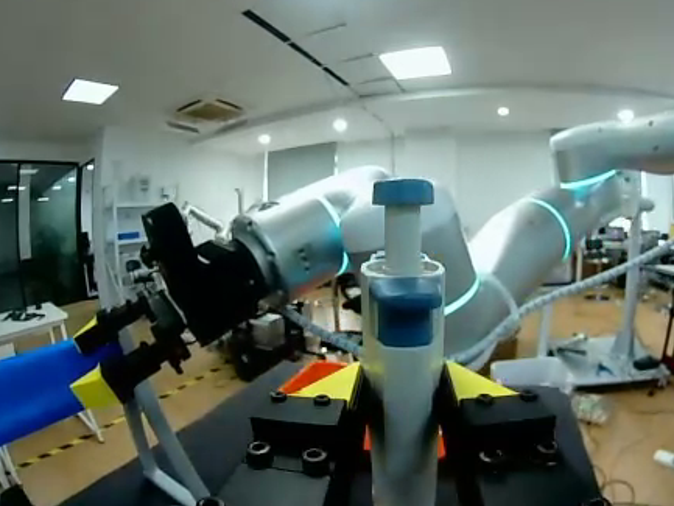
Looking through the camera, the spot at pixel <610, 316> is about 259 centimeters away.
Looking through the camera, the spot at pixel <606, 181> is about 35 centimeters away.
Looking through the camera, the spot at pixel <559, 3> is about 138 centimeters away.
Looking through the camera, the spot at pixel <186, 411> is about 178 centimeters away.
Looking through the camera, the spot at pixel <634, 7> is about 104 centimeters away.
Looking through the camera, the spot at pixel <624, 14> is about 118 centimeters away.
